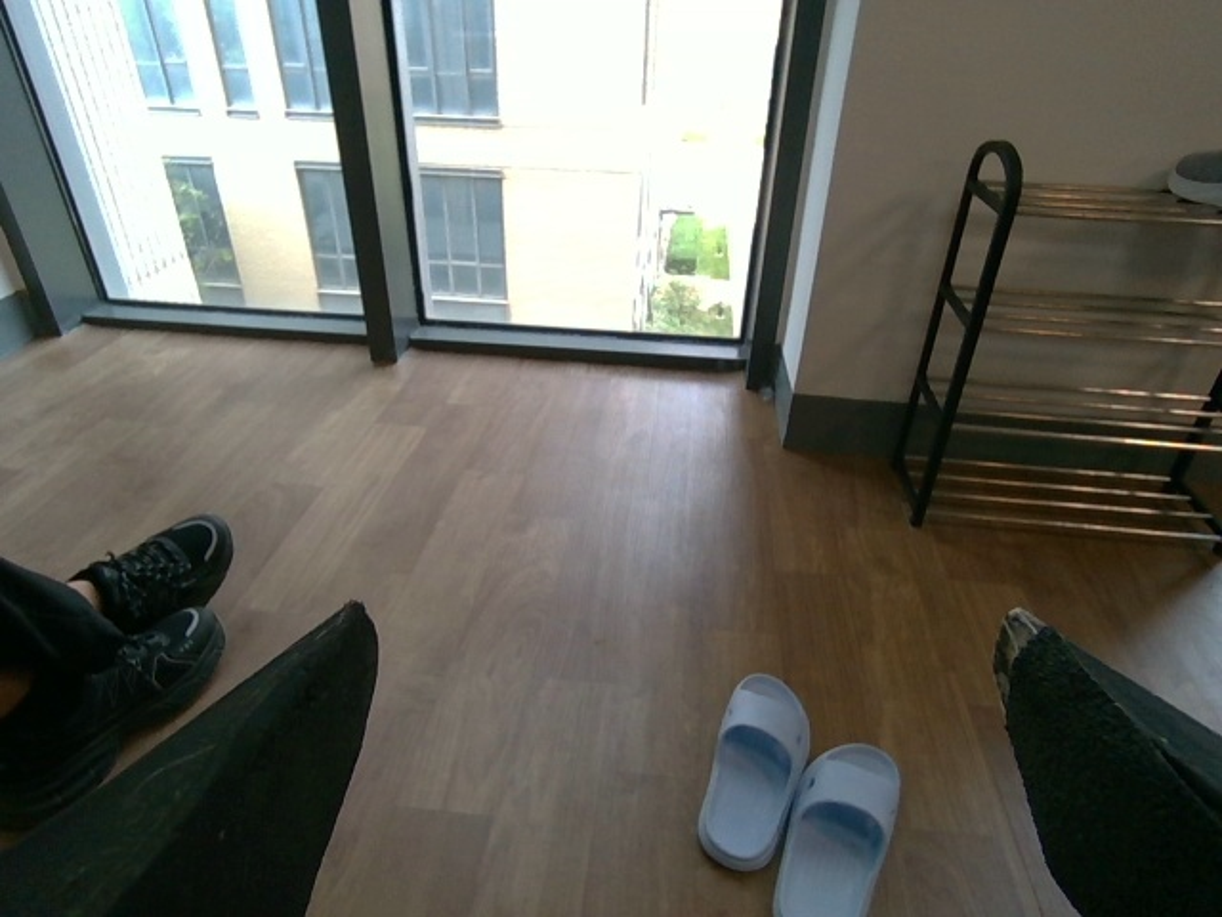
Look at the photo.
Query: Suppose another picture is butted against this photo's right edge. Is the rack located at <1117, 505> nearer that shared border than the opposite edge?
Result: yes
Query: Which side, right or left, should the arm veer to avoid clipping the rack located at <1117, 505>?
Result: left
